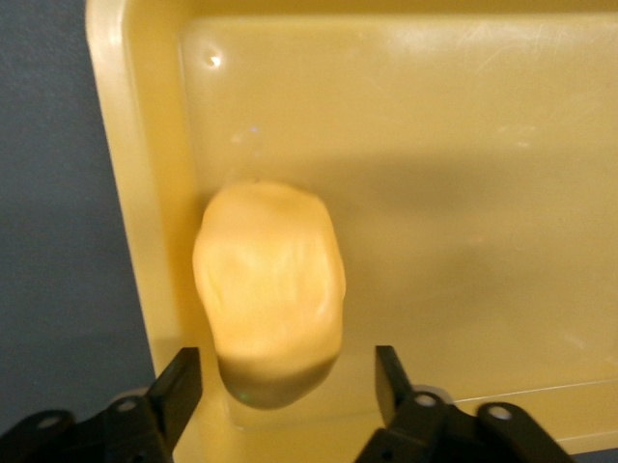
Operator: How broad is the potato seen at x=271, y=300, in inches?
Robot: 2.3 in.
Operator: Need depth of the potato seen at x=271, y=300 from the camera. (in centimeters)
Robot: 14.7 cm.
